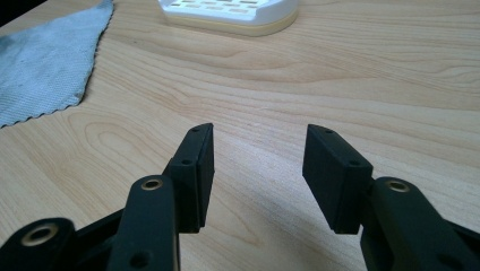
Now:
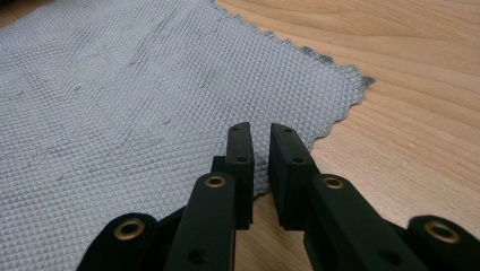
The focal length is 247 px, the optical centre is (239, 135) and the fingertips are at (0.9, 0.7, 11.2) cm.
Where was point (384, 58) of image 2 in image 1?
[325, 98]
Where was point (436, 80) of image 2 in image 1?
[368, 112]
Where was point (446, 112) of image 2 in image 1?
[377, 138]
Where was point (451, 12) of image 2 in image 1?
[377, 54]
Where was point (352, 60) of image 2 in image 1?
[298, 104]
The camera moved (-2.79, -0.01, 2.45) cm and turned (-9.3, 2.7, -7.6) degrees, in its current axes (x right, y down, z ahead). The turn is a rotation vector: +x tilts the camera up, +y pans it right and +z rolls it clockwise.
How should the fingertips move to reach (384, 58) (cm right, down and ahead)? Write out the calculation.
In image 1: (325, 98)
Lens distortion: small
Corrected for the turn = (325, 98) rotated by (9.3, -2.7, 7.6) degrees = (322, 68)
Shift in x = 322 - 384 = -62 px
Pixels from centre = 322 - 239 = 83 px
Depth = (focal length * move right - pixels from centre * move ahead) / shift = (247 * (-2.79) - 83 * 2.45) / (-62) = (-689.13 - 203.35) / (-62) = -892.48 / (-62) = 14.4 cm
Right of the camera = (x - centre x) * depth / focal length = (384 - 239) * 14.4 / 247 = 8.5 cm
Down from the camera = (y - centre y) * depth / focal length = (58 - 135) * 14.4 / 247 = -4.5 cm
Offset = (right, down, depth) - fingertips = (8.5, -4.5, 14.4) - (0.9, 0.7, 11.2) = (7.6, -5.2, 3.2) cm
Would the fingertips close on that exact spot? no
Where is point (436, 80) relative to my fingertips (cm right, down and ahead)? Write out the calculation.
In image 1: (368, 112)
Lens distortion: small
Corrected for the turn = (368, 112) rotated by (9.3, -2.7, 7.6) degrees = (361, 88)
Shift in x = 361 - 436 = -75 px
Pixels from centre = 361 - 239 = 122 px
Depth = (focal length * move right - pixels from centre * move ahead) / shift = (247 * (-2.79) - 122 * 2.45) / (-75) = (-689.13 - 298.9) / (-75) = -988.03 / (-75) = 13.2 cm
Right of the camera = (x - centre x) * depth / focal length = (436 - 239) * 13.2 / 247 = 10.5 cm
Down from the camera = (y - centre y) * depth / focal length = (80 - 135) * 13.2 / 247 = -2.9 cm
Offset = (right, down, depth) - fingertips = (10.5, -2.9, 13.2) - (0.9, 0.7, 11.2) = (9.6, -3.6, 2.0) cm
Would the fingertips close on that exact spot? no
